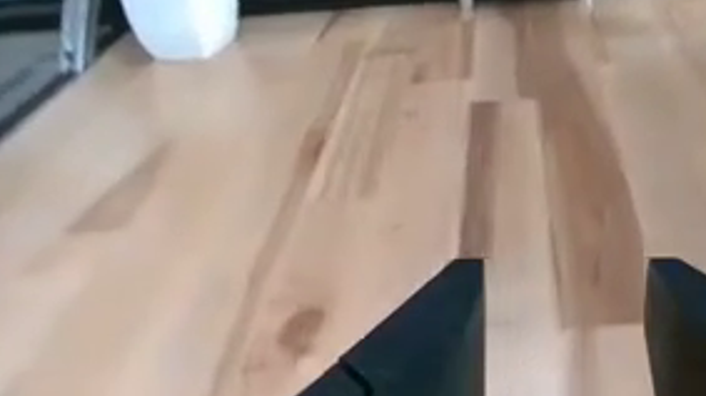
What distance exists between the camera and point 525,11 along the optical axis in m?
0.672

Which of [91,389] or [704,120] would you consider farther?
[704,120]

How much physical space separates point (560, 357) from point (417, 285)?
0.267 feet

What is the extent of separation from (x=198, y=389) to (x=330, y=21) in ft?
1.436

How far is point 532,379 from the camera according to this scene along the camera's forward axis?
1.024 feet

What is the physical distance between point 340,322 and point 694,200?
187 mm

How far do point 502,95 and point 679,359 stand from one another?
1.518 ft

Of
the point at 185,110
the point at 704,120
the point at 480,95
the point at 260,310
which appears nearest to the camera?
the point at 260,310

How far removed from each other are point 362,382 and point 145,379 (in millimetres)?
300

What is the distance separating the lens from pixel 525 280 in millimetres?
364

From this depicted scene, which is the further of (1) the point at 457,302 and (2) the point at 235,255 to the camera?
(2) the point at 235,255

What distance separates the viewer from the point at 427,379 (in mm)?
73

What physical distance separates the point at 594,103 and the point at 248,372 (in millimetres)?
282

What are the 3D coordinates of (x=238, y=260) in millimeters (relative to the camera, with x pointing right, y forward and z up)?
(-54, 420, -30)

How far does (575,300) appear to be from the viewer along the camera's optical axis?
348 mm

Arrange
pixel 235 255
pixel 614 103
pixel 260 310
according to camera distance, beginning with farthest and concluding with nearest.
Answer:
pixel 614 103 → pixel 235 255 → pixel 260 310

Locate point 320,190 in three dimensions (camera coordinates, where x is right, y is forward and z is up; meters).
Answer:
(-0.016, 0.466, 0.004)

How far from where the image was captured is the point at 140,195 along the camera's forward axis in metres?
0.494

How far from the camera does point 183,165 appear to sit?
1.708 ft

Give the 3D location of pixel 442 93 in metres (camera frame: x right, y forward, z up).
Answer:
(0.062, 0.551, 0.071)

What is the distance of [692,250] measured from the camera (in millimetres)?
361

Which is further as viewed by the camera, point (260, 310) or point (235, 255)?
point (235, 255)

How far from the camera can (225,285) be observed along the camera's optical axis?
40.3cm
